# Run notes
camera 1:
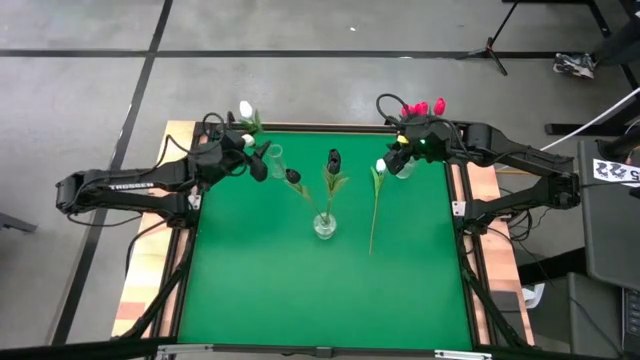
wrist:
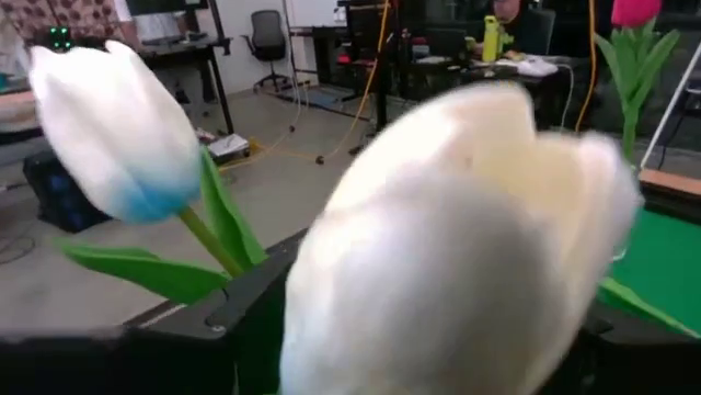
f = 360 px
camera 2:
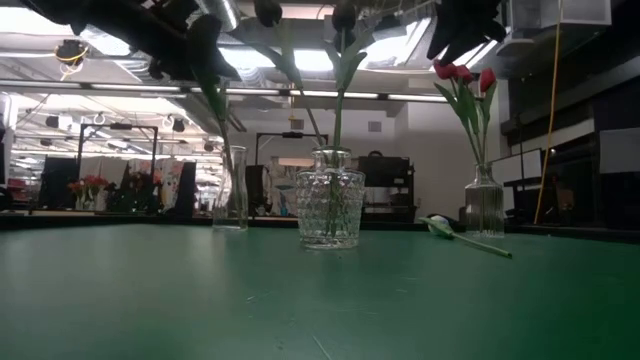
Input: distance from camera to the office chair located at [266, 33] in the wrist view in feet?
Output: Roughly 16.0 ft from the viewpoint.
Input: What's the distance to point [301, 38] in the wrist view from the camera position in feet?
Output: 15.6 ft from the camera.
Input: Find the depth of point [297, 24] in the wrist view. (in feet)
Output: Close to 14.5 ft.
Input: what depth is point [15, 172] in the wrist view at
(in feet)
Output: About 7.1 ft from the camera.
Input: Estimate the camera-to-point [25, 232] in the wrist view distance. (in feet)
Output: About 7.4 ft from the camera.
